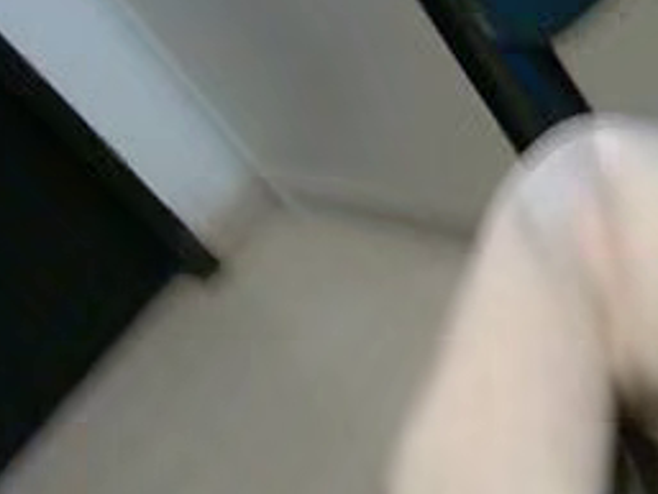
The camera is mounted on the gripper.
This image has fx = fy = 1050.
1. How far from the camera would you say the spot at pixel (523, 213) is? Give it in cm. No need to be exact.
8 centimetres.
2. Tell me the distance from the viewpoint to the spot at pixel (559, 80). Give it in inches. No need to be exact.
10 inches.
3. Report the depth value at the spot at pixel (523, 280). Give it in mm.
78 millimetres.
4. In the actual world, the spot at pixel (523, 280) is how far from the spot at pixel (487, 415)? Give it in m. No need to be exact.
0.01 metres.
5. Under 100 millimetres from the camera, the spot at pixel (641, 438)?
Yep.
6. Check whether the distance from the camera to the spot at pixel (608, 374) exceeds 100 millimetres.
Nope.
